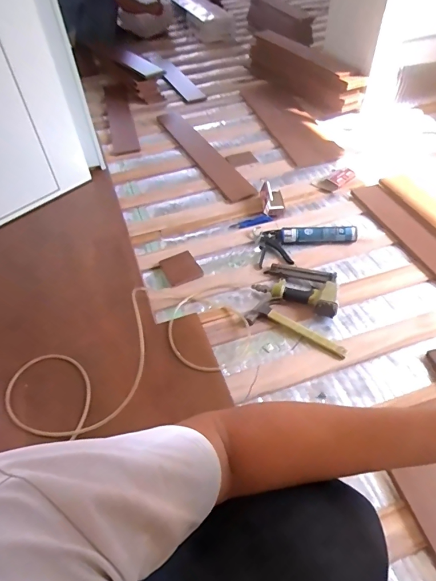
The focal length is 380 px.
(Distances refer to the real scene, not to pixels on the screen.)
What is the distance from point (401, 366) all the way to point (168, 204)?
110.0 centimetres

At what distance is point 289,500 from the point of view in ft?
1.267

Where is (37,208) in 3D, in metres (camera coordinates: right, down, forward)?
(-0.756, -0.345, 1.611)

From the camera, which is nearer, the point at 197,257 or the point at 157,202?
the point at 197,257

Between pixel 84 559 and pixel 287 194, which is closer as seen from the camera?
pixel 84 559

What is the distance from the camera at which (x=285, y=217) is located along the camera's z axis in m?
1.537

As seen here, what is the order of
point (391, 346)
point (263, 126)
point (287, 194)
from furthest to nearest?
point (263, 126) > point (287, 194) > point (391, 346)

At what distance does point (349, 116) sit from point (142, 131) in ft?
3.998

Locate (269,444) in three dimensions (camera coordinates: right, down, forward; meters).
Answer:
(0.052, 0.156, 0.388)

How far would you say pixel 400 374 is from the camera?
1.044m

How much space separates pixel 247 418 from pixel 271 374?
0.660m

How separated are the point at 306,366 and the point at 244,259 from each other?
47.4cm

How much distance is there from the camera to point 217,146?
2056mm

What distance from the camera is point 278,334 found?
44.67 inches

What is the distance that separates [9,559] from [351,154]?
6.501 ft

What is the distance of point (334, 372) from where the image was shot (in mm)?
1050

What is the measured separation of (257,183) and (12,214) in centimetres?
103.6

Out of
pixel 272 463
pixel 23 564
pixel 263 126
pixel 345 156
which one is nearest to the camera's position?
pixel 23 564

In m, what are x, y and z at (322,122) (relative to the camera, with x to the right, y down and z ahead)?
(0.586, -0.941, 2.155)

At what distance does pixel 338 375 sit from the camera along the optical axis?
1.046 metres

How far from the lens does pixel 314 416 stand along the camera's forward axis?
39.3cm

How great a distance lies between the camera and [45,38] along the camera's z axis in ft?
4.731

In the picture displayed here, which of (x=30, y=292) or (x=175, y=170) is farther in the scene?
(x=175, y=170)
